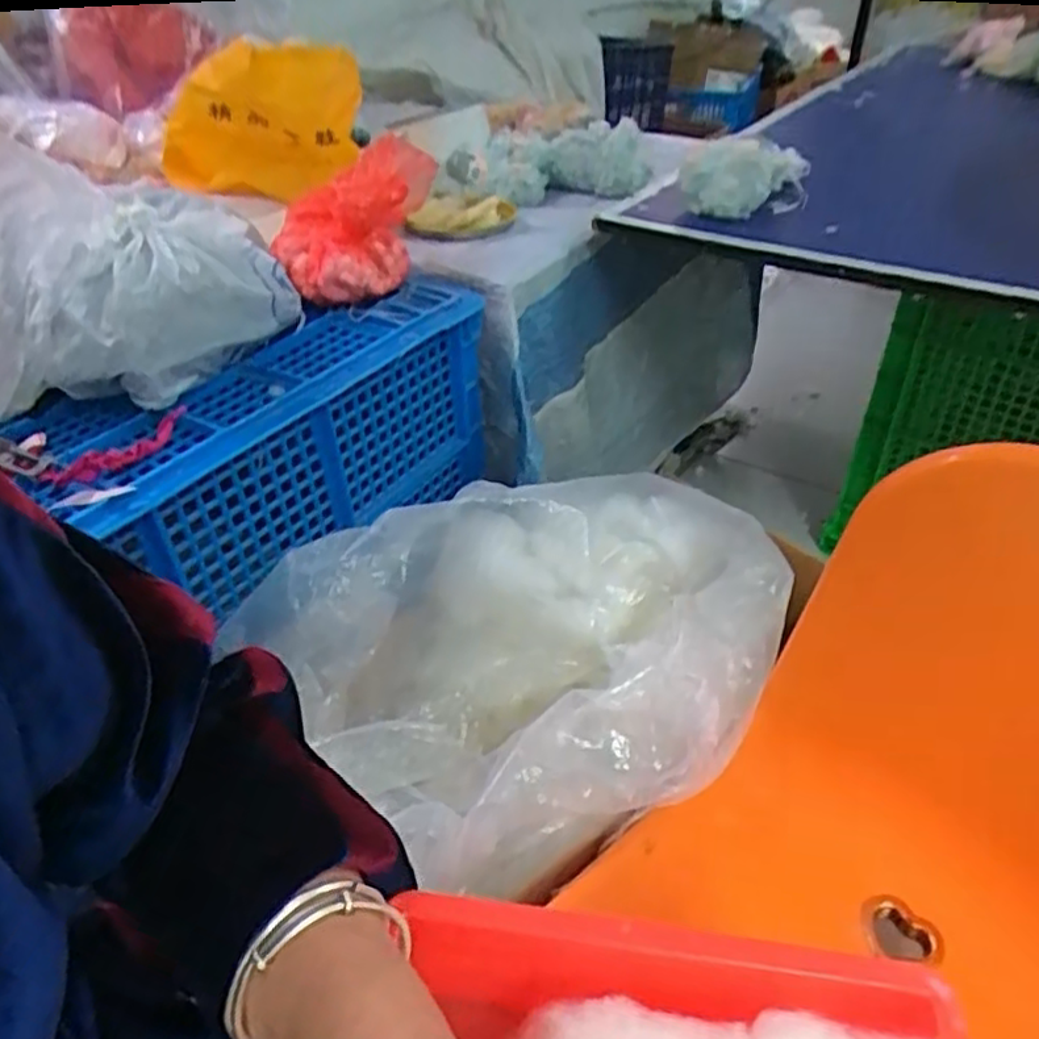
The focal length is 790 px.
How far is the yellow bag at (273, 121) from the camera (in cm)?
83.7
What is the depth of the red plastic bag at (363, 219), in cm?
74.8
